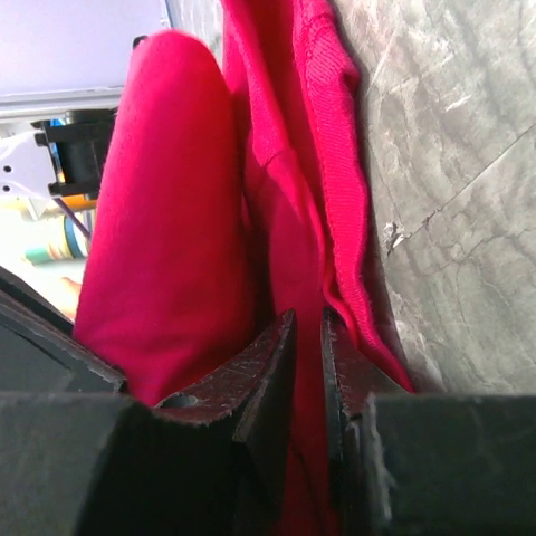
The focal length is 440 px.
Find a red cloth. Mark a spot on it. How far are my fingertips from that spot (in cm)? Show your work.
Where the fingertips would meet: at (308, 320), depth ≈ 14.9 cm
Red cloth: at (174, 278), depth ≈ 12.4 cm
Forward = object depth − fingertip depth = 12.4 − 14.9 = -2.5 cm
Right of the fingertips ≈ -3.7 cm
Down from the fingertips ≈ -1.5 cm
Distance = √(forward² + right² + down²) = √((-2.5)² + (-3.7)² + (-1.5)²) = 4.7 cm
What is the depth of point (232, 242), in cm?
14.0
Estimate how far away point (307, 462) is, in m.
0.128
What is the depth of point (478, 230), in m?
0.076
